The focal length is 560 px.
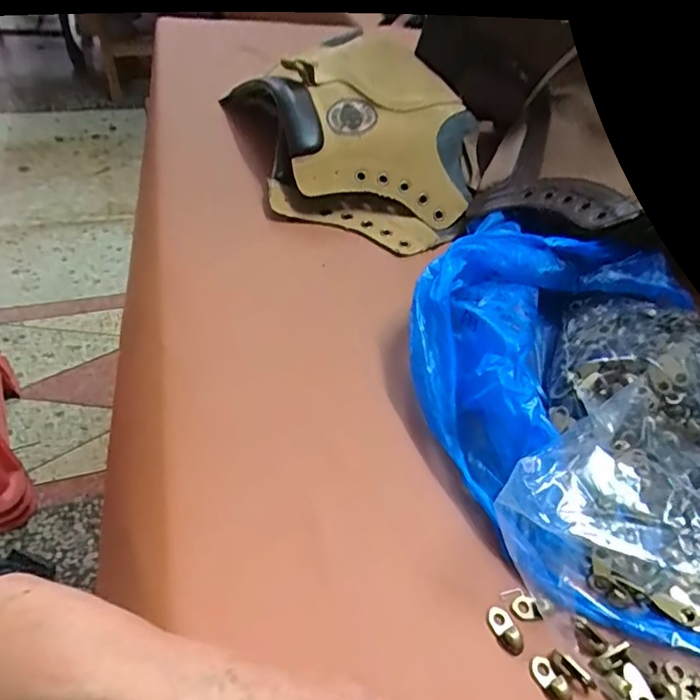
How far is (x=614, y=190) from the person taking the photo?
1.118 ft

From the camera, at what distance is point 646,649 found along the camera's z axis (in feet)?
0.754

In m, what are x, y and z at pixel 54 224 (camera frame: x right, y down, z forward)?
(-1.281, -0.544, 2.420)

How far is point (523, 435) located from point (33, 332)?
167.9 centimetres

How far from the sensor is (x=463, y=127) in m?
0.454

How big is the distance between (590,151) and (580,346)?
15.2 centimetres

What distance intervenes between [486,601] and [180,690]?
0.141 m

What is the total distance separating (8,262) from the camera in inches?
72.54

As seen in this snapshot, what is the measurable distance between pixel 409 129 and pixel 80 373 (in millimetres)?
1284

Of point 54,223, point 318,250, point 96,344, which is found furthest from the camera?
point 54,223

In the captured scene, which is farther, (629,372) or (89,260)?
(89,260)

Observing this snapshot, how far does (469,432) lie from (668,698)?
12.9cm

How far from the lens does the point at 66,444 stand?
1.249m

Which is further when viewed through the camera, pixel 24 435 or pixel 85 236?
pixel 85 236

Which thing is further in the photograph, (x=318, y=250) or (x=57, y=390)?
(x=57, y=390)

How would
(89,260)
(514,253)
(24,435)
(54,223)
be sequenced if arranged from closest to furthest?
(514,253), (24,435), (89,260), (54,223)

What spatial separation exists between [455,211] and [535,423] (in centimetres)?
23.3

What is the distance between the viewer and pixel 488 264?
1.106 feet

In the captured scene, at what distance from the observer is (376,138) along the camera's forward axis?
0.435 meters

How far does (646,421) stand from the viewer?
0.295 metres

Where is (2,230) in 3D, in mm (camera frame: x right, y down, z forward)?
(-1170, -402, 1882)

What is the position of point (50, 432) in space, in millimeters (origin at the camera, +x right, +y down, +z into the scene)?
(-699, 194, 1305)

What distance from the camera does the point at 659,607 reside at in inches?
9.55
